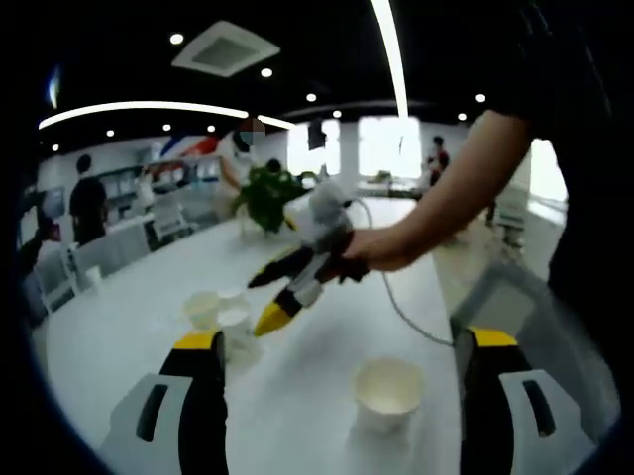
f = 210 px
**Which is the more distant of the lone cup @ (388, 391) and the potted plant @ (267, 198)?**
It would be the potted plant.

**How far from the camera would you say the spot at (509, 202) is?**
Close to 2.0 metres.

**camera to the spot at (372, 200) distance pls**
It's 1.9 metres away.

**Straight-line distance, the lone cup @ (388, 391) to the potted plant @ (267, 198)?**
About 0.7 metres.

